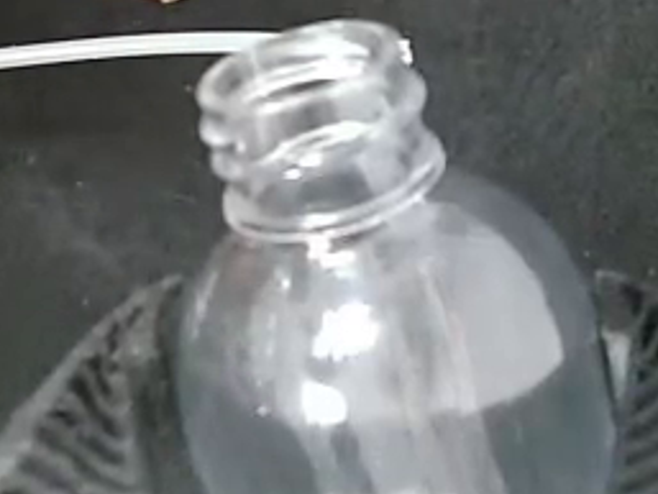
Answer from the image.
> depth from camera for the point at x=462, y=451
Around 105 millimetres
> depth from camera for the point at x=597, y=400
Around 108 millimetres
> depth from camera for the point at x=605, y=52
Around 192 millimetres
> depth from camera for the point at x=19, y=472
Around 97 millimetres
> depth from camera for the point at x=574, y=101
Around 192 millimetres
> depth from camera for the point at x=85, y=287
Around 199 millimetres
